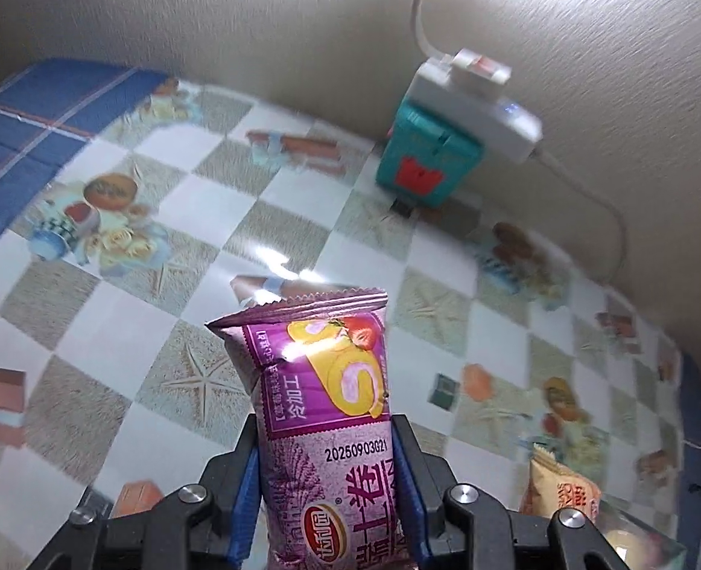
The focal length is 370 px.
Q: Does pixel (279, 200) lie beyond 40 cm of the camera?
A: No
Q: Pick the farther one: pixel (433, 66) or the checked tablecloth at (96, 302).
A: Looks like pixel (433, 66).
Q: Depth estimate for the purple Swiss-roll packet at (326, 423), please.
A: Roughly 9.3 cm from the viewpoint.
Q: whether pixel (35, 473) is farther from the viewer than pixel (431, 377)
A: No
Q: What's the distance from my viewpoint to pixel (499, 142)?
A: The camera is 27.5 cm from pixel (499, 142).
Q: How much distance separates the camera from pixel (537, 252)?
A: 37.5 cm or so.
